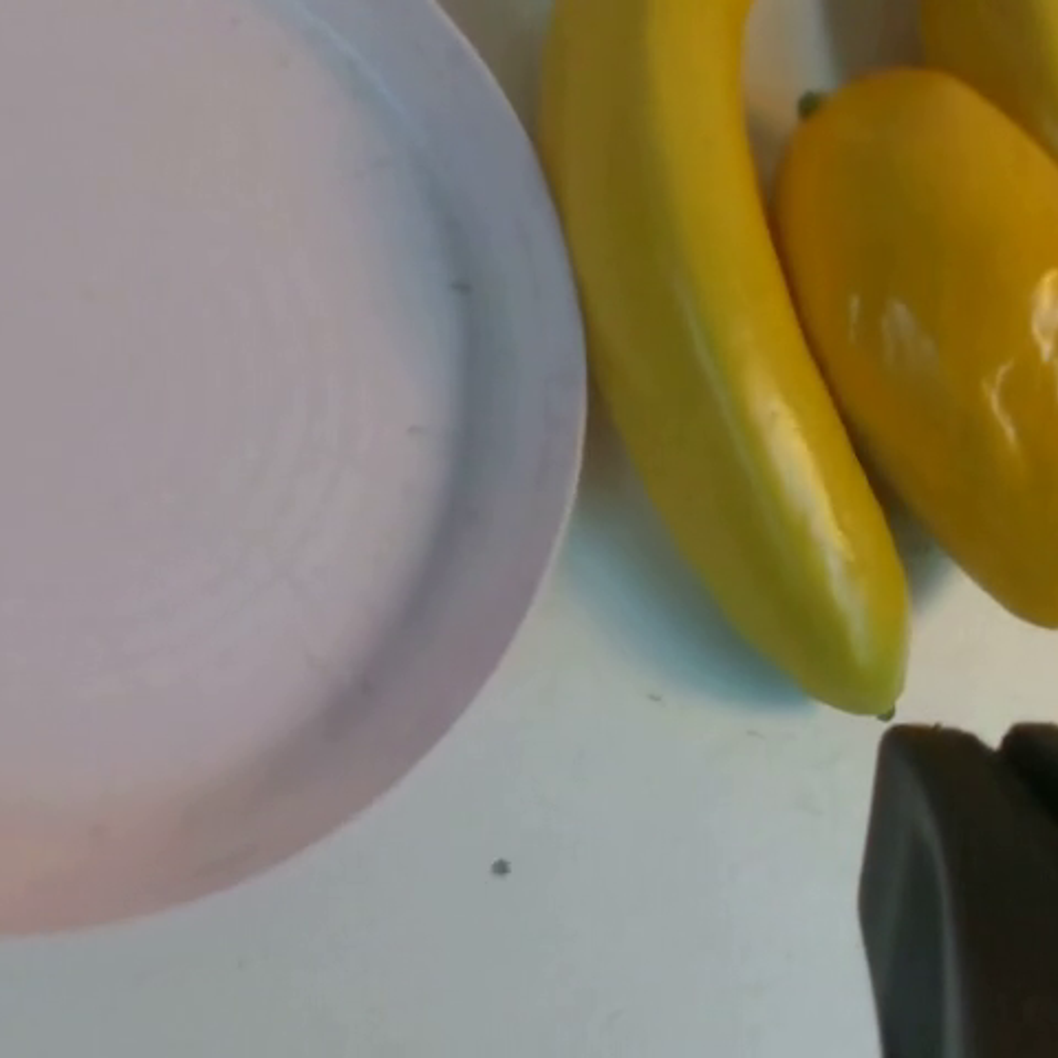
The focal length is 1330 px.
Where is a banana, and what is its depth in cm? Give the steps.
Location: (708, 375)
Endpoints: (600, 389), (800, 335)
Apparent size = √((800 − 600)² + (389 − 335)²) = 207 px
Actual size ≈ 3.8 cm
Depth = focal length × actual size ÷ apparent size = 1330 × 3.8 ÷ 207 = 24.4 cm
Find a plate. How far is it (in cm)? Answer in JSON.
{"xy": [184, 391], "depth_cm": 24.6}
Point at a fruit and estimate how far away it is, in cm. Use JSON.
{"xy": [973, 318], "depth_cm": 24.3}
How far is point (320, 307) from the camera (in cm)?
25.5
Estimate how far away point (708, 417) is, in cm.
24.4
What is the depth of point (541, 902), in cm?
26.4
